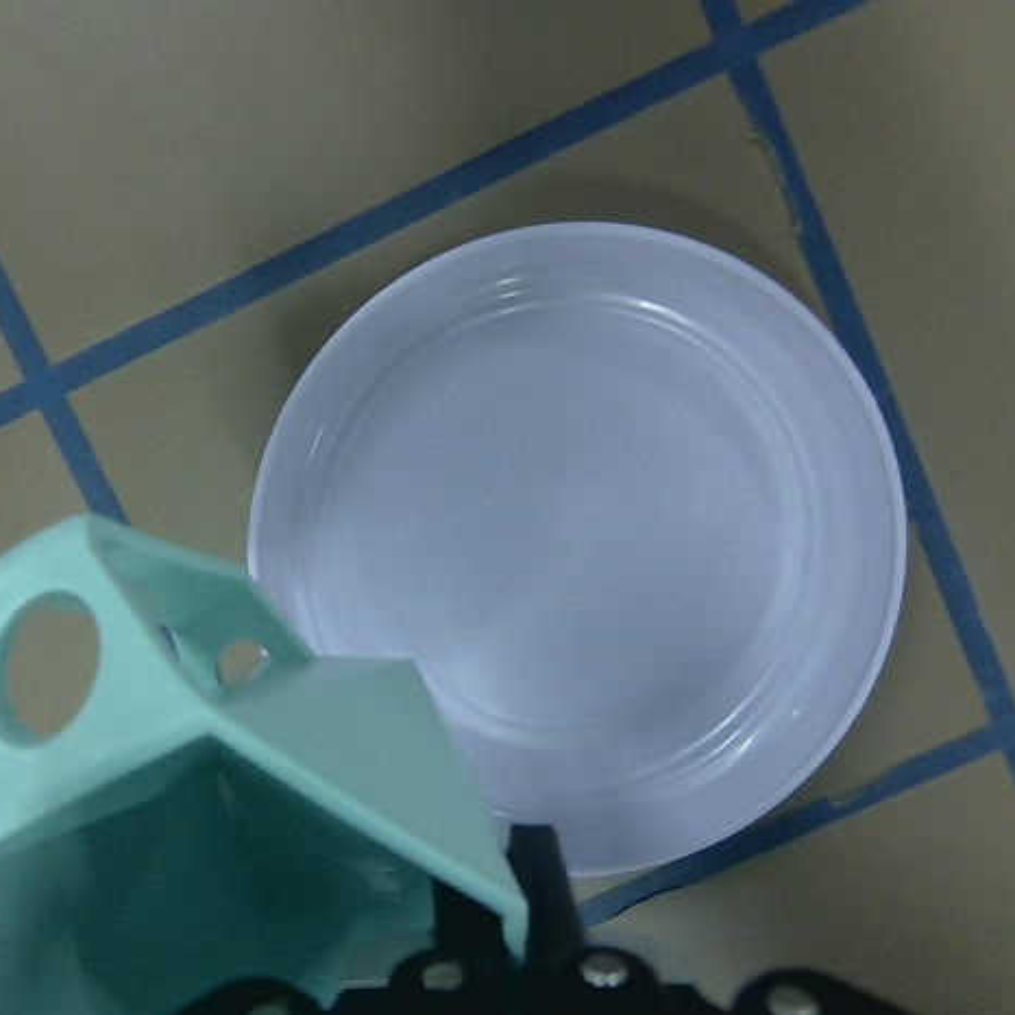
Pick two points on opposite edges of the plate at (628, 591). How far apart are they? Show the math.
Physical size ≈ 19.7 cm
Opposite edges: (368, 303), (844, 734)
Size in pixels = sqrt((844 - 368)^2 + (734 - 303)^2) = 642 px
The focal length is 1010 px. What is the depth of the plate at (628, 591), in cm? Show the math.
Depth = focal length * physical size / size in pixels = 1010 * 19.7 / 642 = 31.0 cm
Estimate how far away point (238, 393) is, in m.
0.328
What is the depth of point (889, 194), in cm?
31.7
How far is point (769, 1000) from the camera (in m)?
0.105
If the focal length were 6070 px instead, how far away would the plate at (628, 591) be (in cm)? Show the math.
Depth = focal length * physical size / size in pixels = 6070 * 19.7 / 642 = 186.3 cm
